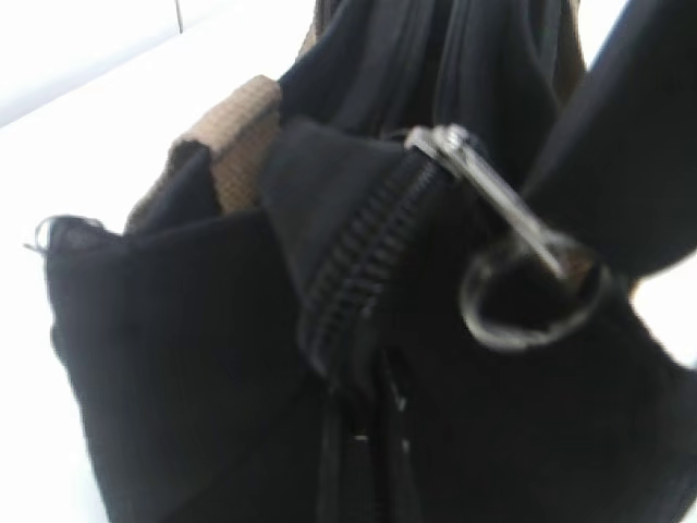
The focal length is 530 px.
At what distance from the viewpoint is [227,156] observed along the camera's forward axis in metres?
0.11

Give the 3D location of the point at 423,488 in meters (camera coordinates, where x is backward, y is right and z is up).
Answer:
(-0.068, 0.009, -0.031)

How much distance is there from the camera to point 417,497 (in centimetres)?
6.6

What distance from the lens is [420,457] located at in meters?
0.08

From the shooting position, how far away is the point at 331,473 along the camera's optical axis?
72mm

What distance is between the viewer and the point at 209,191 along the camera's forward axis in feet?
0.36

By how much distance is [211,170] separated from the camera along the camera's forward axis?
0.354ft

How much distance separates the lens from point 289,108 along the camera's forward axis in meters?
0.13

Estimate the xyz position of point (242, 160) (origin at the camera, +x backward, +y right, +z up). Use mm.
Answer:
(-117, -24, 19)

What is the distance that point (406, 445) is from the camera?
3.09 inches

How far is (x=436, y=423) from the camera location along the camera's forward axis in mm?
86

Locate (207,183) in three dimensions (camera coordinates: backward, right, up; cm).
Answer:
(-10.8, -2.9, 1.3)
